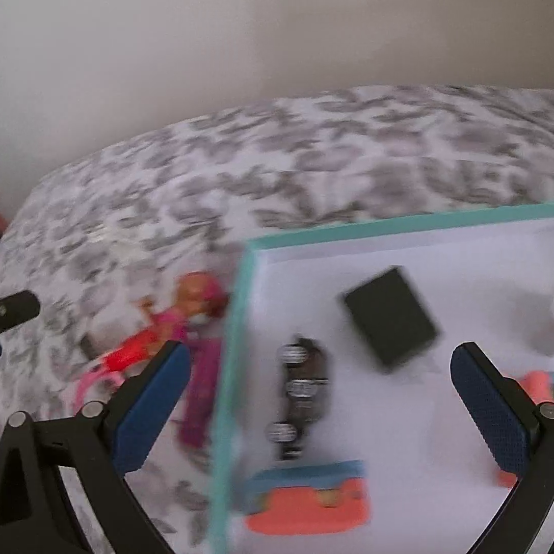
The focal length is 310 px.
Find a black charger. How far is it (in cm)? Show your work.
Pixel: (389, 323)
Edge pixels: (360, 337), (421, 300)
Size in pixels = √((421 - 360)² + (337 - 300)²) = 71 px
Physical size ≈ 4.0 cm
Depth = focal length × physical size / size in pixels = 310 × 4.0 / 71 = 17.5 cm
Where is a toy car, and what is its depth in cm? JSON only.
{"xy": [302, 389], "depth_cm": 15.3}
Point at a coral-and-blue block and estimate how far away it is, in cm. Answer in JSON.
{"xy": [313, 499], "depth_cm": 12.3}
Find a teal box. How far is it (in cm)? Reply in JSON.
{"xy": [415, 223], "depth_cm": 20.5}
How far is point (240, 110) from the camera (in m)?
0.421
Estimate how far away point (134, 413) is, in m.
0.064
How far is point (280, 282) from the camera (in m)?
0.229
